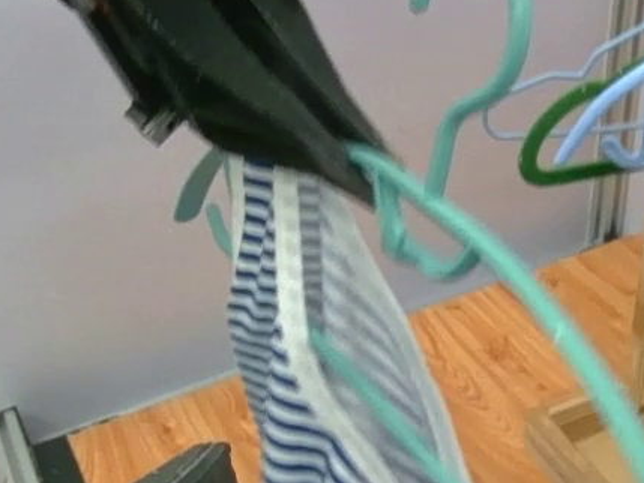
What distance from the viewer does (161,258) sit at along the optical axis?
3.244 feet

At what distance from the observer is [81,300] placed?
0.98 metres

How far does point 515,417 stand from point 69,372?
45.0cm

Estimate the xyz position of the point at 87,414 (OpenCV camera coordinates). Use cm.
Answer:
(-24.1, 18.4, 103.9)

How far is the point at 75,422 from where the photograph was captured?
1035 mm

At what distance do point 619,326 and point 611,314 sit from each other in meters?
0.02

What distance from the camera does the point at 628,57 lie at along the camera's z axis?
42.95 inches

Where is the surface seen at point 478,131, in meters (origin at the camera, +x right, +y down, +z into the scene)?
(0.174, -0.120, 1.073)

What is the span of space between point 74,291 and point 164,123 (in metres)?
0.60

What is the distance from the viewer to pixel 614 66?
3.631 ft

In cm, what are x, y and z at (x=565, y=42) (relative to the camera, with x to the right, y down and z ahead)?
(27.0, -21.8, 106.9)

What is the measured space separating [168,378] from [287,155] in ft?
2.35

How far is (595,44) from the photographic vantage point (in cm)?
108.7

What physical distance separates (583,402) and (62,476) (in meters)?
0.49

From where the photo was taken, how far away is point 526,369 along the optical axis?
985 mm

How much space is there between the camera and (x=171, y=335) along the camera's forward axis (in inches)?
40.73

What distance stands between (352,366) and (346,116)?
98mm

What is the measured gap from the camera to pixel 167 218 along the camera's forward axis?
3.180 feet
